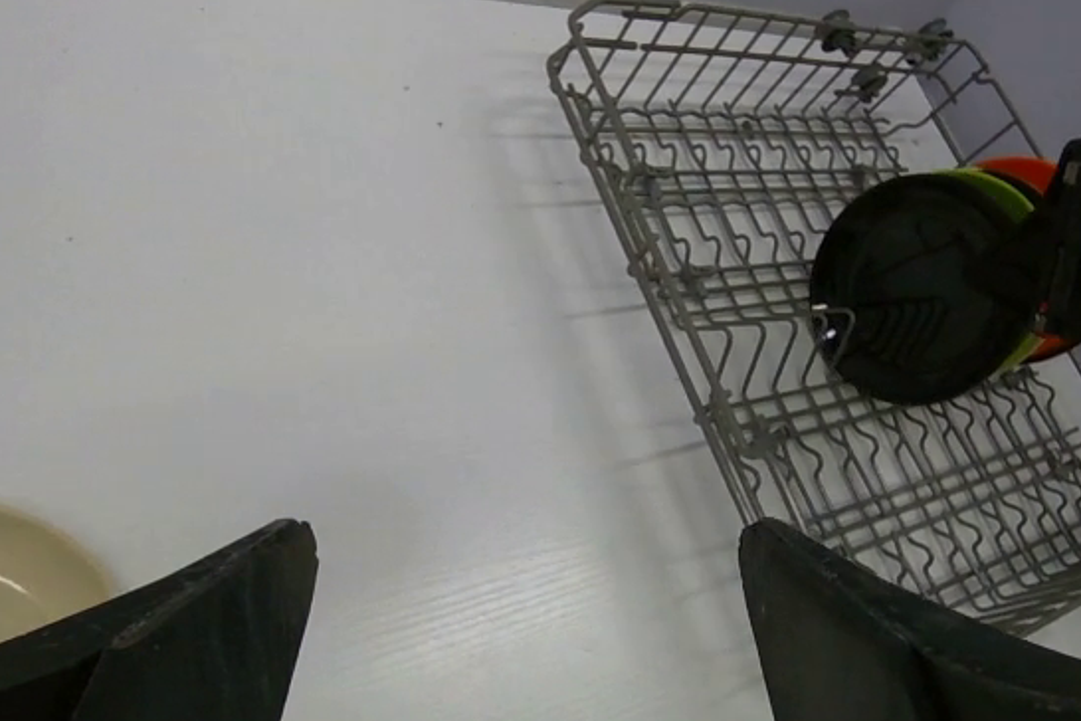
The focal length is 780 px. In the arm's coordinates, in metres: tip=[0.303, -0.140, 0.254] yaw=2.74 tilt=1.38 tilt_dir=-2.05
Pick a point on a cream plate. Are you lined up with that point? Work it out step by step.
Cream plate: at (0, 573)
Where the gripper would land if it went straight down: (342, 707)
Gap right in the picture ≈ -0.145 m
Gap up in the picture ≈ 0.042 m
Picture right, in the arm's axes = (cos(yaw), sin(yaw)) = (cos(2.74), sin(2.74)) = (-0.920, 0.391)
Picture up, in the arm's axes = (-sin(yaw), cos(yaw)) = (-0.391, -0.920)
Move = gap right × picture right + gap up × picture up = -0.145 × (-0.920, 0.391) + 0.042 × (-0.391, -0.920) = (0.117, -0.095) m
Target = tip + move = (0.303, -0.140) + (0.117, -0.095) = (0.420, -0.235) m
Distance to move = √(0.117² + (-0.095)²) = 0.151 m
Lined up (within 0.02 m)? 0.151 ≥ 0.02, so no
